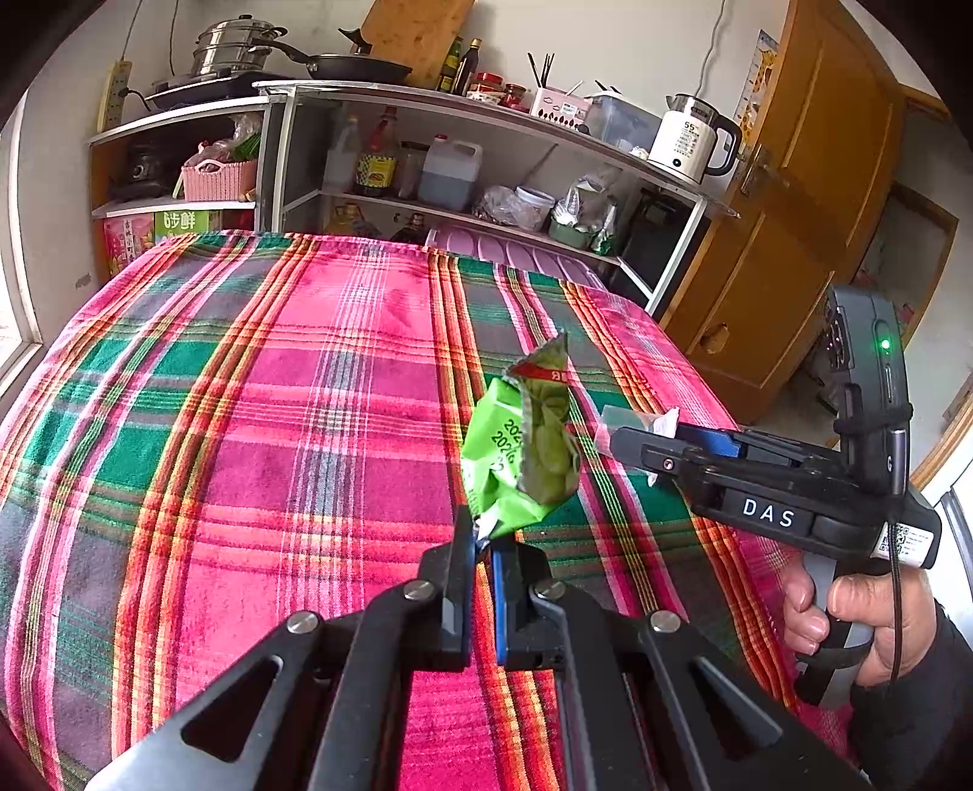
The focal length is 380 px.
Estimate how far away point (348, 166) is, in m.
0.843
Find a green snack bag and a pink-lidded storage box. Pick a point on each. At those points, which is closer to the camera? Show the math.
Green snack bag: pixel (518, 460), depth ~ 8.3 cm
Pink-lidded storage box: pixel (559, 108), depth ~ 68.6 cm
Compare the depths: 8.3 < 68.6
Closer to the camera: green snack bag
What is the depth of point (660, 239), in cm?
96.3
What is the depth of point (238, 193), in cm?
61.4
